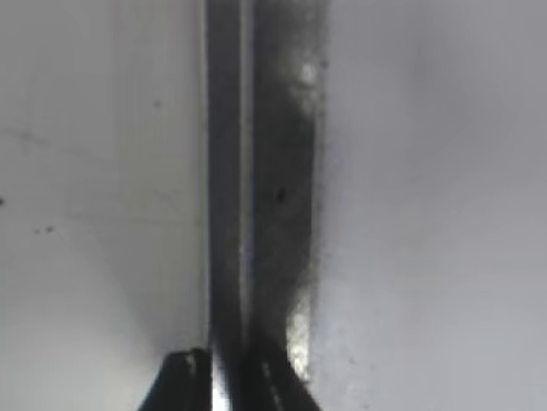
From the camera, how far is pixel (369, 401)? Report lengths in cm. 13.1 centimeters
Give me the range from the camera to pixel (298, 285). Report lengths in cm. 12.2 centimeters
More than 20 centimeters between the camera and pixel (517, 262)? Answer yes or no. No
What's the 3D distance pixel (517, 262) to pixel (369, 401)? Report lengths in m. 0.034 meters
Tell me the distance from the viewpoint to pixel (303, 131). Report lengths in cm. 11.3 centimeters
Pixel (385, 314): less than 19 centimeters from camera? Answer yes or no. Yes
